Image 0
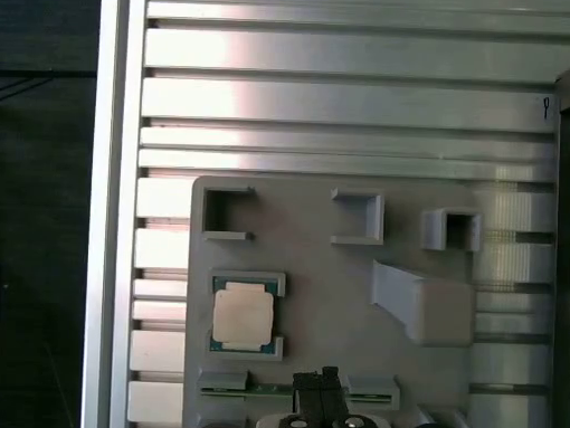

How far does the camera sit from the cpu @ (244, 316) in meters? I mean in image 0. 0.324 m
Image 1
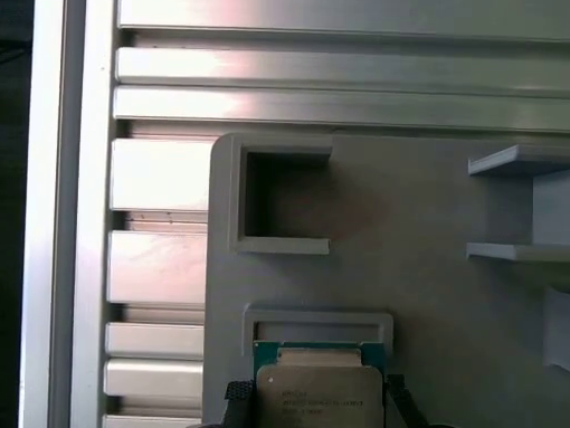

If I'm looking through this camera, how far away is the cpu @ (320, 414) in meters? 0.142 m
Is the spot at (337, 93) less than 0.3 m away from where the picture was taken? yep
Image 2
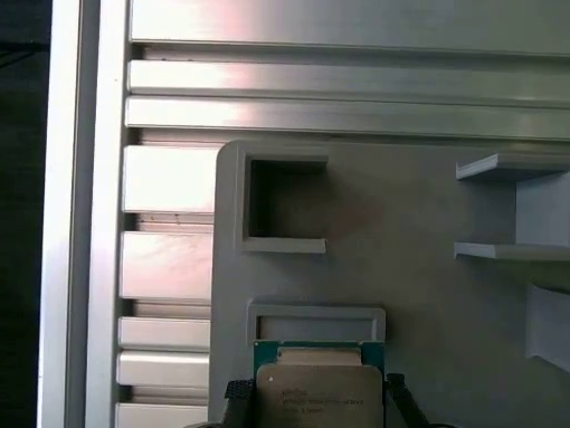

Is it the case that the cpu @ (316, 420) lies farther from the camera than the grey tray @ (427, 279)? nope
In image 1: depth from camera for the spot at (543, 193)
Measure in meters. 0.175 m
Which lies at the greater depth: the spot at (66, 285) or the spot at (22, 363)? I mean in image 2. the spot at (22, 363)
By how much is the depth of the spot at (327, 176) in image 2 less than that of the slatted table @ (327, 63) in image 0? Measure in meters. 0.154 m
